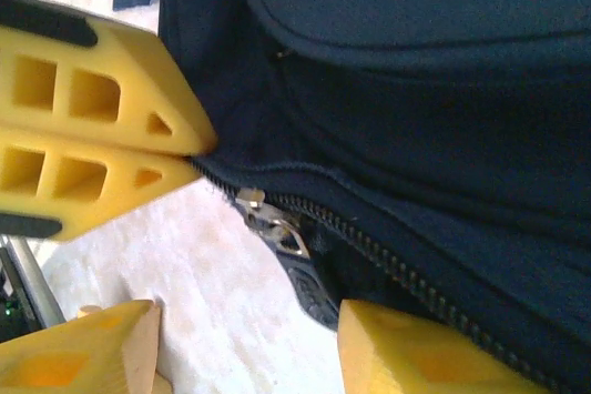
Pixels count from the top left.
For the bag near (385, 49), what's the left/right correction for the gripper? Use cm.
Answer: 2.7 centimeters to the right
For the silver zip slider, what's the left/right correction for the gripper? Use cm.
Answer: 0.6 centimeters to the right
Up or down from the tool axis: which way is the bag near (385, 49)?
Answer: up
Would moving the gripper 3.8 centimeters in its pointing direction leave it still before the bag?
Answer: no
